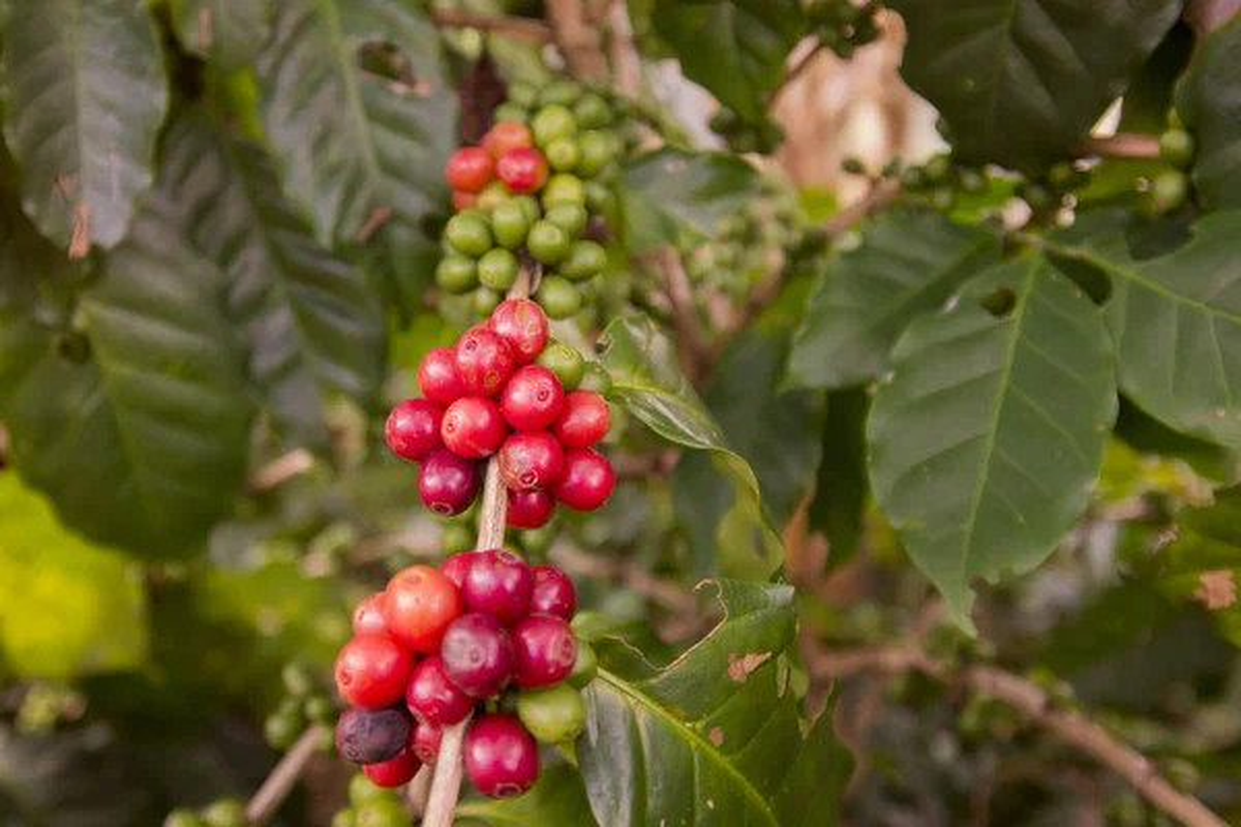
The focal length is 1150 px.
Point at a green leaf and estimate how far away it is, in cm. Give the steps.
Location: (991, 426)
Endpoints: (942, 592), (1045, 261)
Apparent size = sqrt((1045 - 942)**2 + (592 - 261)**2) = 347 px
Physical size ~ 8.6 cm
Depth = focal length * physical size / apparent size = 1150 * 8.6 / 347 = 28.5 cm
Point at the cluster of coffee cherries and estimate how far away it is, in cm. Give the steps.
Location: (464, 670)
Endpoints: (336, 730), (576, 610)
Apparent size = sqrt((576 - 336)**2 + (730 - 610)**2) = 268 px
Physical size ~ 5.1 cm
Depth = focal length * physical size / apparent size = 1150 * 5.1 / 268 = 21.9 cm
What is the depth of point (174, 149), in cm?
40.4
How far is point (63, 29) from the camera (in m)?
0.323
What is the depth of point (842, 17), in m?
0.351
